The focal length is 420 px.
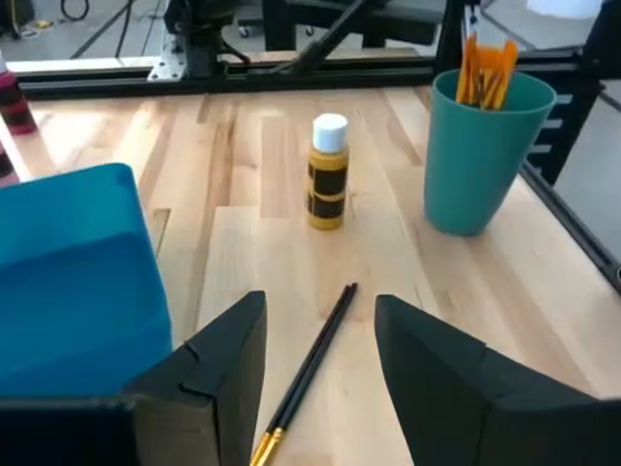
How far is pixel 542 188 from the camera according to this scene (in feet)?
1.425

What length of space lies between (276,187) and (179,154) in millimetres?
135

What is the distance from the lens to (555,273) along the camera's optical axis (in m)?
0.347

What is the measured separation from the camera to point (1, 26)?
142.03 inches

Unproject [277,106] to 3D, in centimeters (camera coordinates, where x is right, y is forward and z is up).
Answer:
(-4.7, 58.1, 17.5)

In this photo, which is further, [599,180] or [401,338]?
[599,180]

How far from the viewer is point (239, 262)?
0.350 m

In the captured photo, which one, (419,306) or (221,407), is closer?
(221,407)

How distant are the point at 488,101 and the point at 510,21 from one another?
12.264 feet

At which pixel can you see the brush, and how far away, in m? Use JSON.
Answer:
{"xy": [312, 369], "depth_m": 0.271}

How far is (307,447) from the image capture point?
237mm

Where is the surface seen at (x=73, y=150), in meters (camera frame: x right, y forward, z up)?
(-0.288, 0.487, 0.100)

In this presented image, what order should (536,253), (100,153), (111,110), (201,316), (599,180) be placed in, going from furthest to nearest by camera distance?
(599,180) > (111,110) > (100,153) > (536,253) > (201,316)

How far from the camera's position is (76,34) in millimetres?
3610

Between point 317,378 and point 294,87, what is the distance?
46.8 centimetres

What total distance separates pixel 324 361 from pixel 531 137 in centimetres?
21.6

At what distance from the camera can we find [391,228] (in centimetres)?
38.6

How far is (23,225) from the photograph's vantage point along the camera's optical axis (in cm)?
33.1
